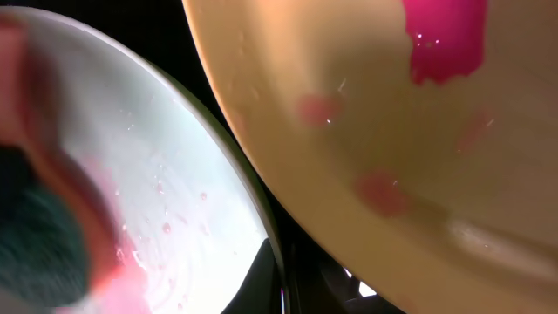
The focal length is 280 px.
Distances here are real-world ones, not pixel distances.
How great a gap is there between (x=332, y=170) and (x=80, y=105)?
0.103 meters

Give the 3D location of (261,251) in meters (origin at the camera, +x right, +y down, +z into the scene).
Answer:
(-0.004, 0.027, 0.081)

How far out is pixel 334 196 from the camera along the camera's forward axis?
8.4 centimetres

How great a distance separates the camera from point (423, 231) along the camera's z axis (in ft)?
0.261

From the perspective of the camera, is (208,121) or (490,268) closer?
(490,268)

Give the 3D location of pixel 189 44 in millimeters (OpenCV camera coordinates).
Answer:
(-29, -37, 93)

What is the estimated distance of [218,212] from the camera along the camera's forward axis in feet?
0.340

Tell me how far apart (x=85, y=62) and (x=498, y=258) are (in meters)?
0.149

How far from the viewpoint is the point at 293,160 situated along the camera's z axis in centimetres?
8.6

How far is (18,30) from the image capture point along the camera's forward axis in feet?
0.347

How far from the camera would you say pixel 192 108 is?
98 mm

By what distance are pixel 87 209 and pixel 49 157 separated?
0.027 m

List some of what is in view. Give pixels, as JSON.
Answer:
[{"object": "yellow plate", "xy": [392, 131]}]

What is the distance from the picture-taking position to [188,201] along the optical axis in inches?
4.24

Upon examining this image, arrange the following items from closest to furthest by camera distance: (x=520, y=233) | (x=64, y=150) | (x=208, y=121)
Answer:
(x=520, y=233)
(x=208, y=121)
(x=64, y=150)

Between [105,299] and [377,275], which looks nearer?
[377,275]

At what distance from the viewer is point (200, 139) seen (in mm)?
99

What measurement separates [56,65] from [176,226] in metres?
0.079
